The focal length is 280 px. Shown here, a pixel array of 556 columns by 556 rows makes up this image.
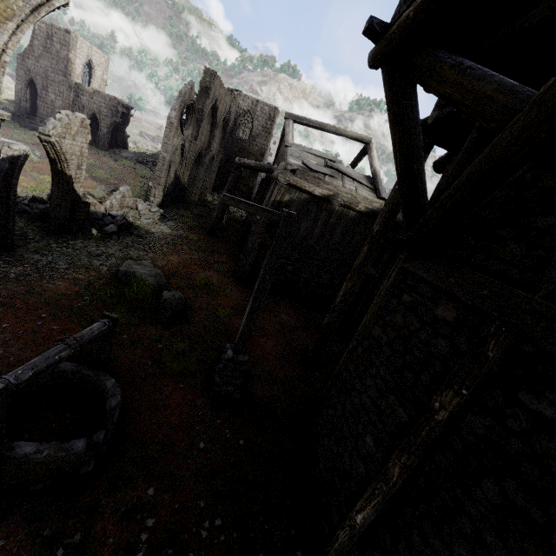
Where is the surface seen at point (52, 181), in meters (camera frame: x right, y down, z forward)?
(-8.38, -3.60, 10.33)

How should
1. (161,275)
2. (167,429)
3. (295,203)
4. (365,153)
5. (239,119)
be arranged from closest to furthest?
(167,429), (161,275), (295,203), (365,153), (239,119)

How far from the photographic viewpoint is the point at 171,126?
1691 cm

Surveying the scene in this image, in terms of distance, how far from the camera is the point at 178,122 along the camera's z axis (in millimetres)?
17516

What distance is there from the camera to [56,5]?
25.0 feet

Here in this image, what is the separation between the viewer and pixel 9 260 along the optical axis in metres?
8.58

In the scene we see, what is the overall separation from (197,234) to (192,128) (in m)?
8.69

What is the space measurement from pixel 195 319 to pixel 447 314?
24.4 feet

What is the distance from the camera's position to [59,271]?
895 centimetres

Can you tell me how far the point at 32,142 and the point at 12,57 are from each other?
55186mm

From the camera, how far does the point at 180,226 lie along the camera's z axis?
16.6m

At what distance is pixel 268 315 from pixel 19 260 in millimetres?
8366

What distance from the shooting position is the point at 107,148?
1319 inches

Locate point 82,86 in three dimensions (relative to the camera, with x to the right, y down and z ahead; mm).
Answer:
(-22264, -21867, 31734)

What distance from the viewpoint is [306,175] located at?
12.1 m

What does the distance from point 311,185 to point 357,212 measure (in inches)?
98.6

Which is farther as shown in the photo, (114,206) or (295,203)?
(114,206)

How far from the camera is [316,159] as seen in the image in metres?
13.3

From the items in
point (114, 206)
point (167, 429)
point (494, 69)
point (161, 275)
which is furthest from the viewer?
point (114, 206)

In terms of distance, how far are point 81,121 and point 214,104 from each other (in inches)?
566

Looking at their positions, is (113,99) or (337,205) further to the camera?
(113,99)

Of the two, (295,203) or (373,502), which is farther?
(295,203)

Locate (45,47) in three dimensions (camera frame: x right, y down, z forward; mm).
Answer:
(-25170, -24981, 30109)
